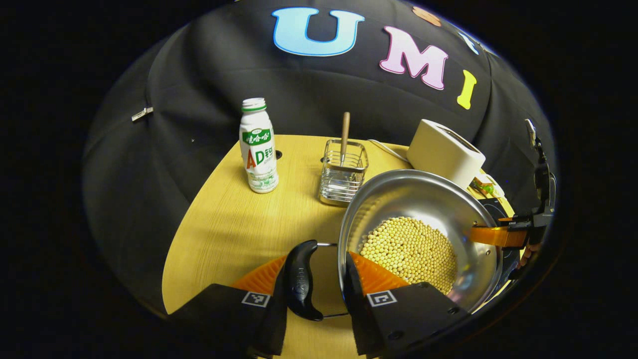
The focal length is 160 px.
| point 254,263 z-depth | 0.19 meters |
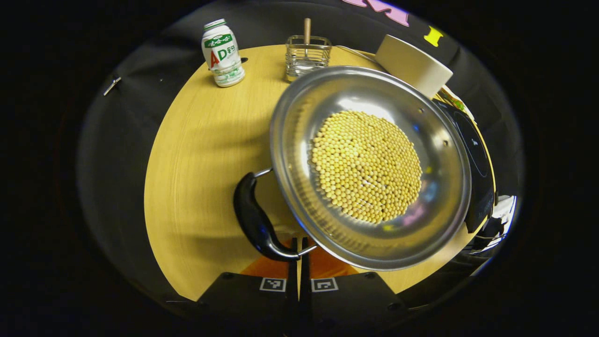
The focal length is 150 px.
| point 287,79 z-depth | 0.25 meters |
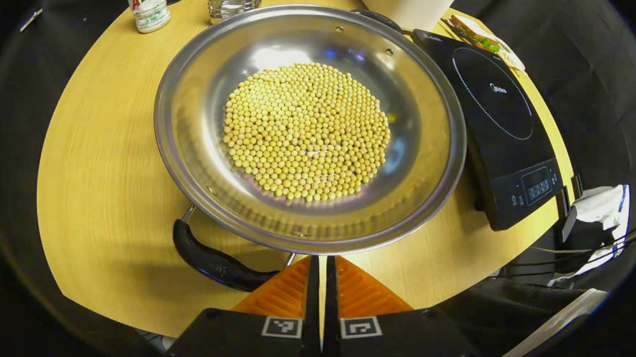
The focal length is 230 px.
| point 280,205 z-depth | 0.19 meters |
